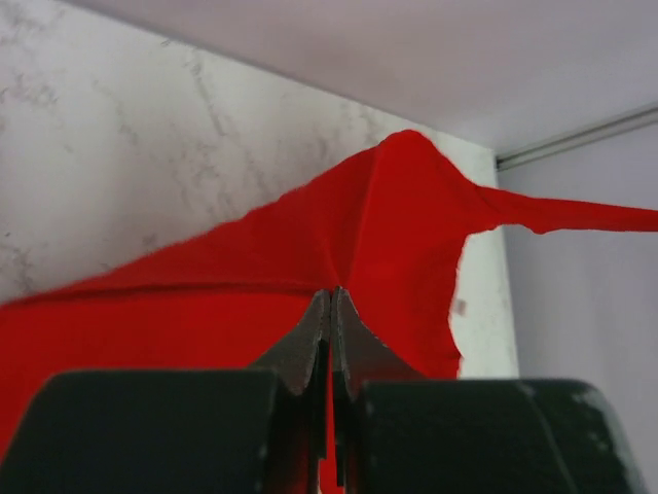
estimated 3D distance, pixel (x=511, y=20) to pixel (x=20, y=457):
21 inches
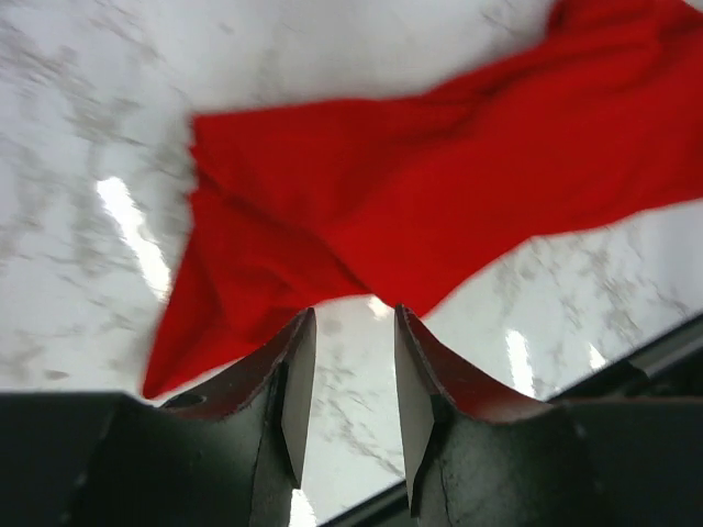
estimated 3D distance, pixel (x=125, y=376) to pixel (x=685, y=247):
19 inches
